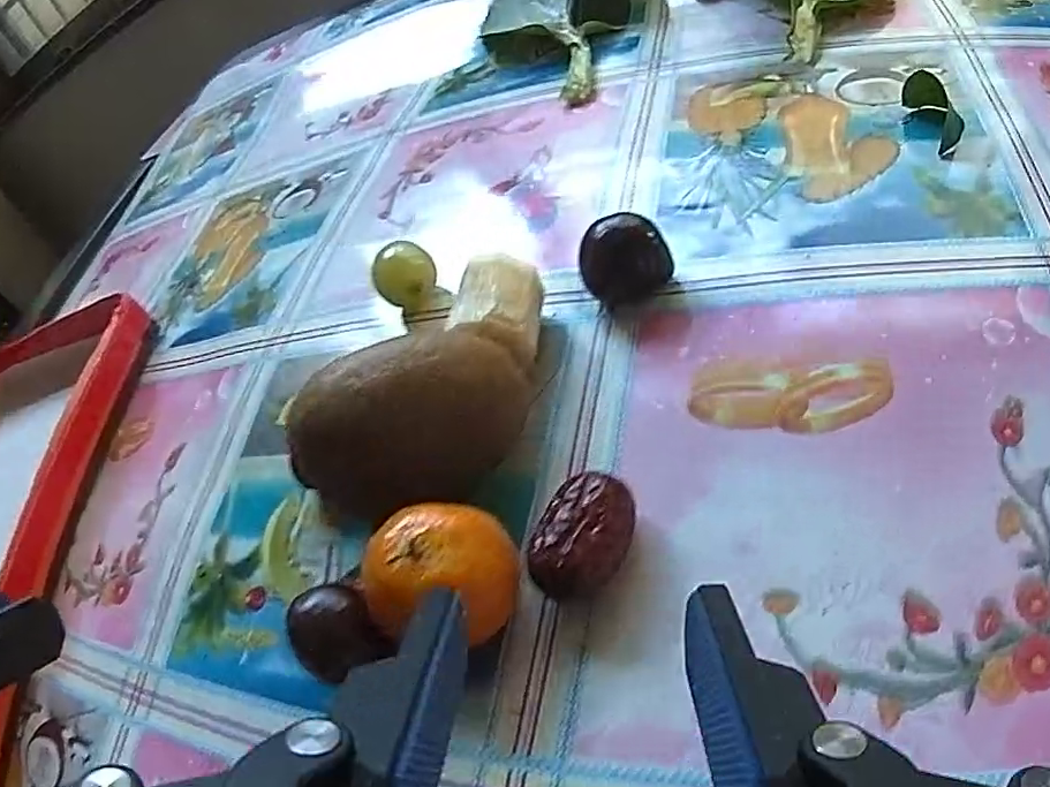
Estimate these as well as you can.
Operator: Which one is deeper in the image, the grape at x=401, y=270 or the dark plum at x=333, y=626?
Robot: the grape
Operator: Range to the kiwi at x=405, y=411?
Robot: 6.5 inches
Operator: How wide does the red date at x=580, y=537 measure?
Robot: 0.8 inches
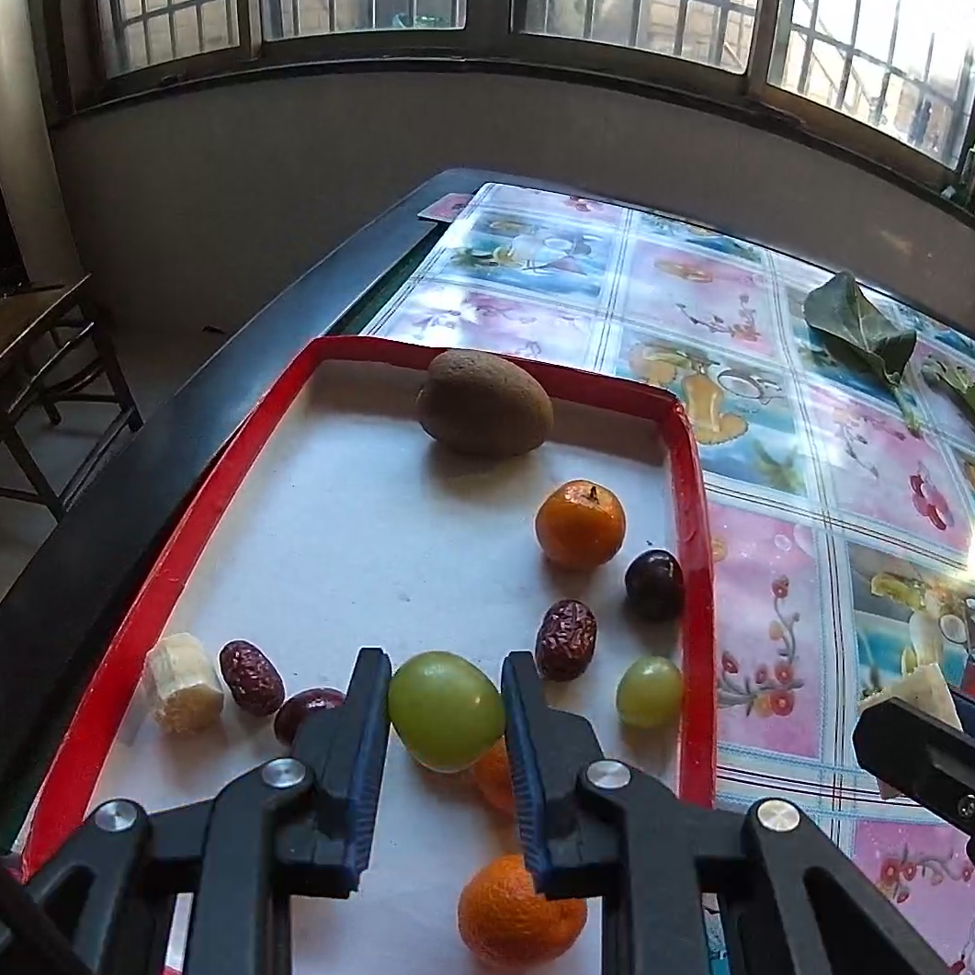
Operator: Which one is deeper in the image, the kiwi at x=485, y=402 or the green grape at x=446, y=710?
Robot: the kiwi
Operator: Range to the red tray at x=694, y=488?
Robot: 9.0 inches
Operator: How wide does the green grape at x=446, y=710 measure?
Robot: 1.0 inches
